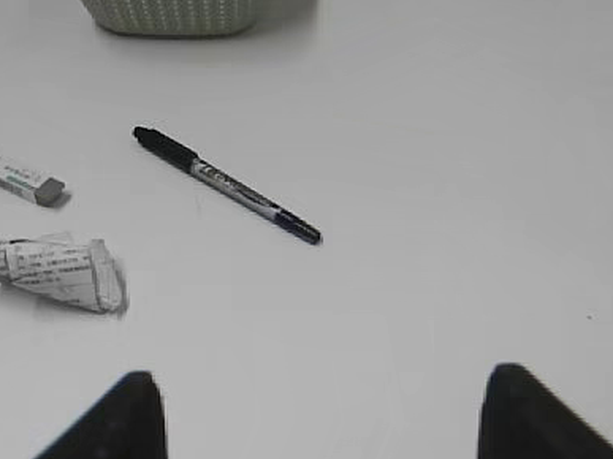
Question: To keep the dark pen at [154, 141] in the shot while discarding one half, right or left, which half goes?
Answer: Right.

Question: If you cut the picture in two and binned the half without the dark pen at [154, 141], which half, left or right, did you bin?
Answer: Right.

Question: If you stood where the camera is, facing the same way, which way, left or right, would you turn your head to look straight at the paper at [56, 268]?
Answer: Left.

